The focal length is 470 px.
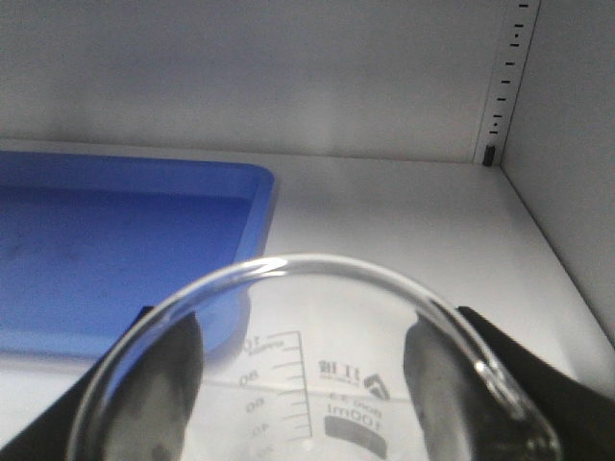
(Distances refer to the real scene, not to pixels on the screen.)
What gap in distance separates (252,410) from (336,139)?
19.39 inches

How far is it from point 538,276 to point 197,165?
335 millimetres

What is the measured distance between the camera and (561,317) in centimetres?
35.5

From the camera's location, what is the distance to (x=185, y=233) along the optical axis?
16.96 inches

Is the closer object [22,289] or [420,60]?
[22,289]

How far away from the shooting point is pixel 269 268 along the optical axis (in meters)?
0.107

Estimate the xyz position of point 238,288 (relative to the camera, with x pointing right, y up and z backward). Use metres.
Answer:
(-0.015, -0.016, -0.104)

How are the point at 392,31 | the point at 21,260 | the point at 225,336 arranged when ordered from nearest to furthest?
the point at 225,336, the point at 21,260, the point at 392,31

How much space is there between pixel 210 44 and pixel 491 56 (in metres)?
0.316

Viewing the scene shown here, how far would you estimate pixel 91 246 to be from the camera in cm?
41.0

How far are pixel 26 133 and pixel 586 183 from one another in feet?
2.098

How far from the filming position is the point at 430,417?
4.01 inches

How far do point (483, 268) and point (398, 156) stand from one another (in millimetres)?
229

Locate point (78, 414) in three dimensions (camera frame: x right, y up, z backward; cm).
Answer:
(-3.6, -3.2, -7.5)

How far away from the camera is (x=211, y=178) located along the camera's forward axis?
491 millimetres

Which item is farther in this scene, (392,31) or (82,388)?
(392,31)

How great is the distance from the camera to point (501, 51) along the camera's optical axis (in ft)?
1.735

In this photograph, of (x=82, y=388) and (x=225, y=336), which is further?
(x=225, y=336)

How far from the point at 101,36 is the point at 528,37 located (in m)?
0.480

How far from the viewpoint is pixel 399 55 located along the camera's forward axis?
54.0 cm

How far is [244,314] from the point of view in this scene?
10.8cm

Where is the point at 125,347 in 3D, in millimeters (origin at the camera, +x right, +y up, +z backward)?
(-35, -25, -91)

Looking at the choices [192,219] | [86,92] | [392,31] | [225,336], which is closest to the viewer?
[225,336]
